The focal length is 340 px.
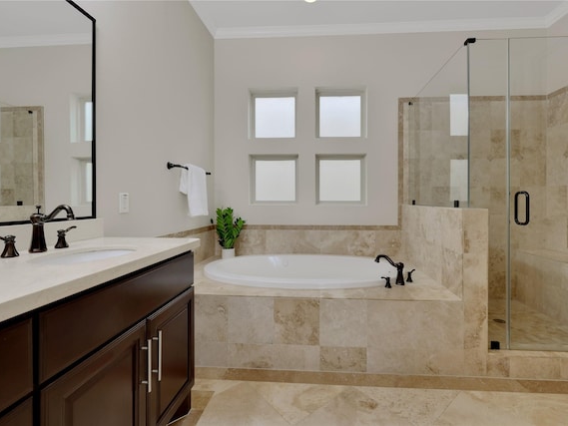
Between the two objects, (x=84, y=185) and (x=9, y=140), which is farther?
(x=84, y=185)

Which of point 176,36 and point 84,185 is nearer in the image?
point 84,185

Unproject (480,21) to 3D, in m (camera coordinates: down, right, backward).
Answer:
(-1.76, 1.80, -3.10)

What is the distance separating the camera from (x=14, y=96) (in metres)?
1.20

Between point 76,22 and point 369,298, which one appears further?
point 369,298

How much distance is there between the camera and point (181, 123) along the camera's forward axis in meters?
2.57

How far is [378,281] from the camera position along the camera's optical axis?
86.1 inches

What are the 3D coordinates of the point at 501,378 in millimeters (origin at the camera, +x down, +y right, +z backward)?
(957, 1257, -1955)

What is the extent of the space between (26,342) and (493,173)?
8.93 ft

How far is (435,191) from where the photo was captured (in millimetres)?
2622

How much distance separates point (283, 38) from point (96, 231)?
259 cm

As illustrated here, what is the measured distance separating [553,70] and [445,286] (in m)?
1.99

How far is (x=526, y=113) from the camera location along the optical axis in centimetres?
274

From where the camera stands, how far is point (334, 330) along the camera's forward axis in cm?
198

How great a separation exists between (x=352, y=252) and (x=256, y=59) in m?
2.11

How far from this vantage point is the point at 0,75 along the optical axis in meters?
1.16

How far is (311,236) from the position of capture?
329 cm

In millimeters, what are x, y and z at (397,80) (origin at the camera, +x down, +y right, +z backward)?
(-1267, 1087, -3224)

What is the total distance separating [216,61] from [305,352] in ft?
9.17

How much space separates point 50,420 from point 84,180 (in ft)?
3.59

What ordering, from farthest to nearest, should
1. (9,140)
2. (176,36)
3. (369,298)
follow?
(176,36) → (369,298) → (9,140)

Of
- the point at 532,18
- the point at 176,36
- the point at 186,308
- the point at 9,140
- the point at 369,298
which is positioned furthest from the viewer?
the point at 532,18

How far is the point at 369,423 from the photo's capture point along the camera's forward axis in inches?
62.7
